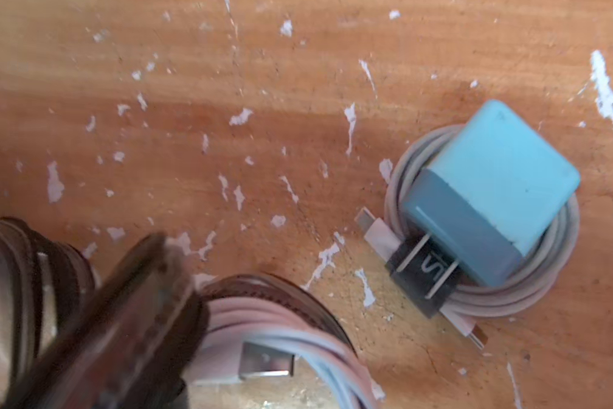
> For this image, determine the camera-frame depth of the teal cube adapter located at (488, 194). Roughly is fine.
around 13 cm
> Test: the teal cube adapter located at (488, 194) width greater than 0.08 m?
no
